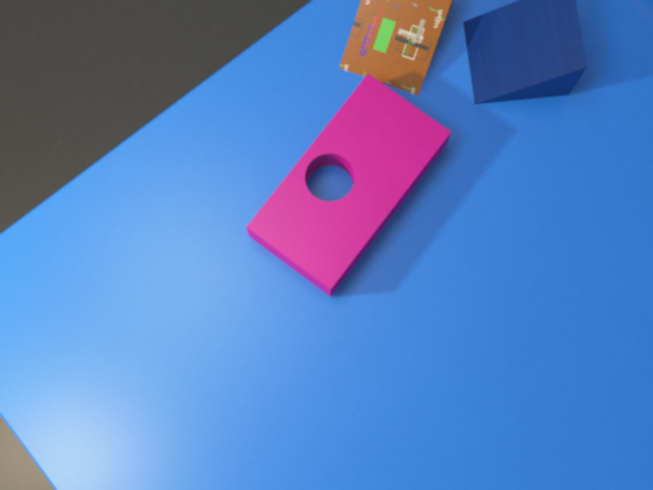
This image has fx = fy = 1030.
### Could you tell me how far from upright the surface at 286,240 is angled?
90°.

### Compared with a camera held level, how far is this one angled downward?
77°.

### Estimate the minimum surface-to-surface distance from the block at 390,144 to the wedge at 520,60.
4.6 cm.

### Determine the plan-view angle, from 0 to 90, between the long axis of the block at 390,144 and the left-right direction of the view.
53°.

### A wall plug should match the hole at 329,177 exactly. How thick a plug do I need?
4.3 cm.

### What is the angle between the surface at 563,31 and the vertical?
53°.

